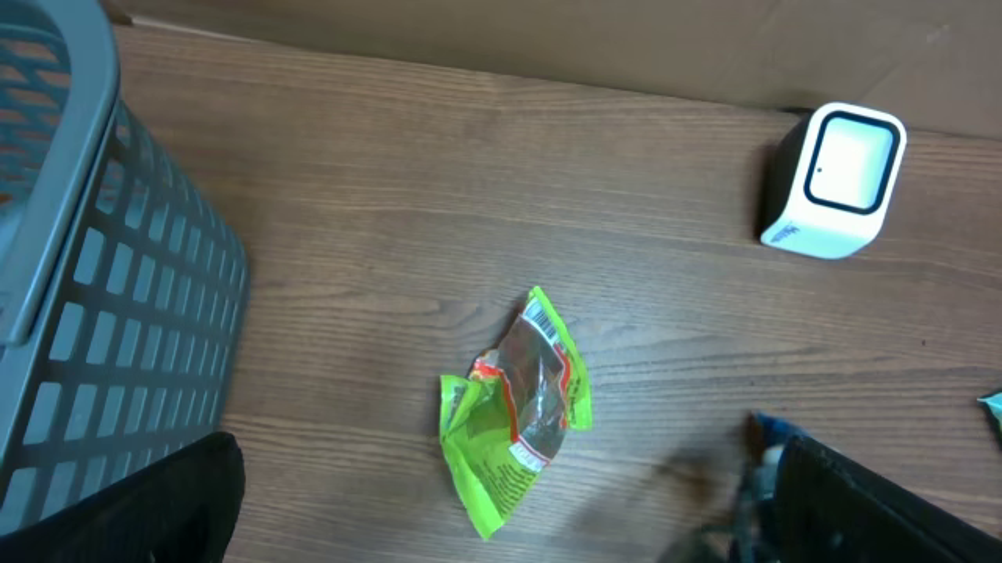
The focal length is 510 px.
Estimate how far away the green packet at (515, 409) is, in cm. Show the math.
True span ≈ 14.5 cm
Endpoints: (451, 470), (576, 351)
Span in the image = √((576 - 451)² + (470 - 351)²) = 173 px
Distance from the camera = focal length × true span / span in the image = 510 × 14.5 / 173 = 42.7 cm
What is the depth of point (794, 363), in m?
0.485
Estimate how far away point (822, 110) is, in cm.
45.3
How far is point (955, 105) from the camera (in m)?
0.514
